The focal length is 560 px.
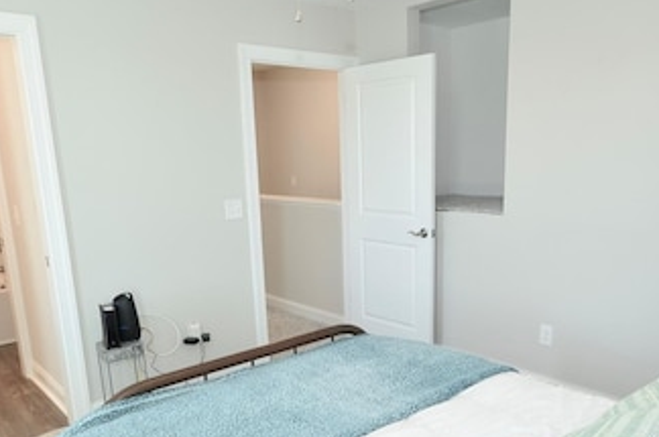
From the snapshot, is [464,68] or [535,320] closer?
[535,320]

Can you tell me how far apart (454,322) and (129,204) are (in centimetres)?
219

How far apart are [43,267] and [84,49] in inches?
46.4

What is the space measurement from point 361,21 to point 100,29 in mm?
1799

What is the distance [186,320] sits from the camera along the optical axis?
3.48m

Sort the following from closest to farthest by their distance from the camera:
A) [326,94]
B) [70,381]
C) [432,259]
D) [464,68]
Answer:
[70,381] < [432,259] < [464,68] < [326,94]

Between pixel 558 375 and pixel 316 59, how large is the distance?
2.57 m

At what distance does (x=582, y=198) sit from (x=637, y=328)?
0.75 meters

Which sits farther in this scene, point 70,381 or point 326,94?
point 326,94

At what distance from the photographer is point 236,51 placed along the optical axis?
3597 millimetres

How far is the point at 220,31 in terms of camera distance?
11.6 feet

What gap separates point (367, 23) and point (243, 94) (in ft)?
3.57

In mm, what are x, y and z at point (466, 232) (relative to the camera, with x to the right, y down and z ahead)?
(887, 107, 3621)

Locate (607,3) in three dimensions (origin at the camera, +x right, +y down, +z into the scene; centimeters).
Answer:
(139, -106, 292)

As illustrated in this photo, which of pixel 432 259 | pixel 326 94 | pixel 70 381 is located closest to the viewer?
pixel 70 381

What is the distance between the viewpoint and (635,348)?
2.90 m

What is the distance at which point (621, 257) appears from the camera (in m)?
2.92

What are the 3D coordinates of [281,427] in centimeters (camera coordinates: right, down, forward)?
(-14, 62, 161)

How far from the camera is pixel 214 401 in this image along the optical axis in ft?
5.85

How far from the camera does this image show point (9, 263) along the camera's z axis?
12.3 feet

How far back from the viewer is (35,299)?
344 centimetres

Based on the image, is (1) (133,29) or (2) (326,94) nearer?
(1) (133,29)

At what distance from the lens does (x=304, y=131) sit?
19.4 feet
